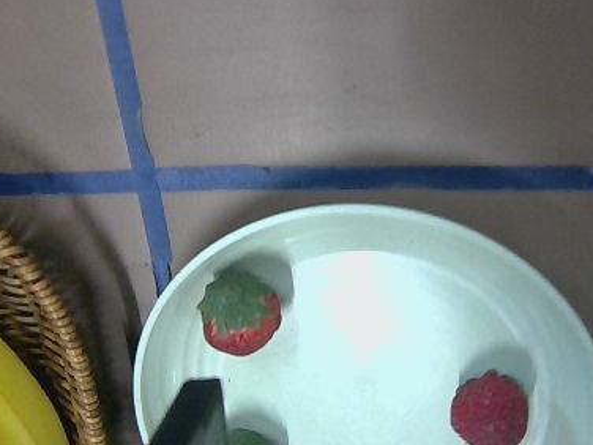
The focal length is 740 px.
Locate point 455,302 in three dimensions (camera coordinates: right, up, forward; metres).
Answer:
(0.063, -0.032, 0.288)

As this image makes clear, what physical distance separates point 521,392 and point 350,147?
11.9 centimetres

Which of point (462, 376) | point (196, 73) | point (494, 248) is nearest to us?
point (494, 248)

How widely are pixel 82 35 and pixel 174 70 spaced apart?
36 millimetres

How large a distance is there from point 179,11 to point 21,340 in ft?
0.547

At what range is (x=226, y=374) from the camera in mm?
328

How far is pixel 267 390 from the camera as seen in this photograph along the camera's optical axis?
1.076ft

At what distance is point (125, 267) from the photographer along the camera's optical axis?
1.065ft

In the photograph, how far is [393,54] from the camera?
0.259 metres

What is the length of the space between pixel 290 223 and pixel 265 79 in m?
0.054

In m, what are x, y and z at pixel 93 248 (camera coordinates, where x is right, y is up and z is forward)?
(-0.085, -0.011, 0.324)

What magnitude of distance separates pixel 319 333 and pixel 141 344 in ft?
0.233

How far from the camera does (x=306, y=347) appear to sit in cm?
31.4

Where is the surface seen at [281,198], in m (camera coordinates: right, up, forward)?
(-0.006, 0.010, 0.293)

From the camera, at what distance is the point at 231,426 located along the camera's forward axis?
33.9 cm

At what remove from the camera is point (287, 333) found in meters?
0.313

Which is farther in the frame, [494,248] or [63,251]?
[63,251]

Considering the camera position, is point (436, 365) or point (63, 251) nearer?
point (436, 365)

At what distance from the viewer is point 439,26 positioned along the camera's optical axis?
251 mm

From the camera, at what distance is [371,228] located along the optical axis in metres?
0.271

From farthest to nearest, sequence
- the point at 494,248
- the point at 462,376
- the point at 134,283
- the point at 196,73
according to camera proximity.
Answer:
the point at 134,283 → the point at 462,376 → the point at 196,73 → the point at 494,248

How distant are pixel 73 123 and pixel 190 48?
0.196ft

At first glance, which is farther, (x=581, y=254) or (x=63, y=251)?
(x=63, y=251)
